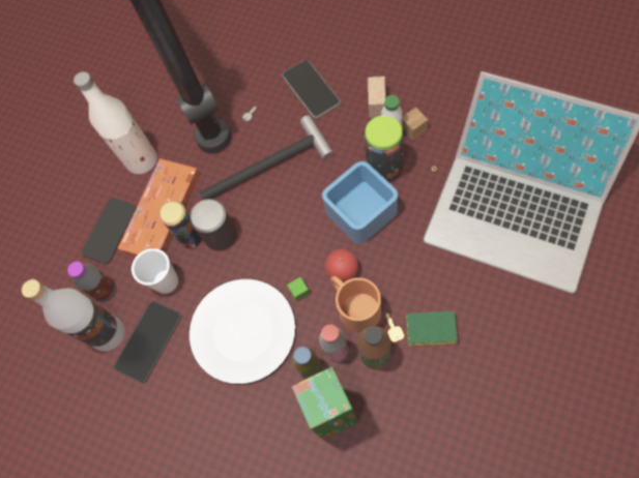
Distance (the bin @ (x=360, y=202), the can @ (x=179, y=225))	0.39 m
lens-to-bottle @ (x=307, y=362) distance	1.13 m
the surface at (x=447, y=387) to the bottle @ (x=307, y=362) straight line	0.29 m
camera range to the bin @ (x=360, y=202)	1.38 m
depth of the can @ (x=179, y=225)	1.27 m
the phone @ (x=109, y=231) ↔ the surface at (x=147, y=263) distance	0.16 m
distance from the surface at (x=73, y=239) to the surface at (x=584, y=171)	1.10 m
